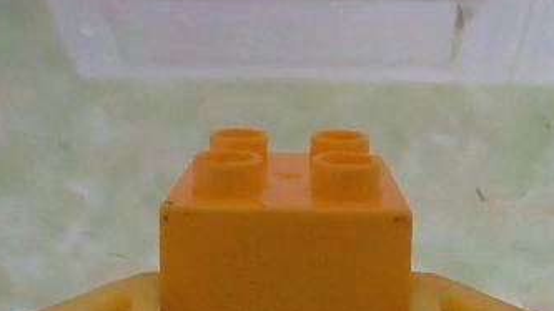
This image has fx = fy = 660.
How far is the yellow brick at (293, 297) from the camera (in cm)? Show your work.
Physical size ≈ 3.1 cm
Edges: (158, 297), (410, 297)
Size in pixels = 410 − 158 = 252 px
Depth = focal length × physical size ÷ size in pixels = 660 × 3.1 ÷ 252 = 8.1 cm
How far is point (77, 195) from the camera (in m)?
0.218
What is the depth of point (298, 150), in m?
0.211
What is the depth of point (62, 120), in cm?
22.0
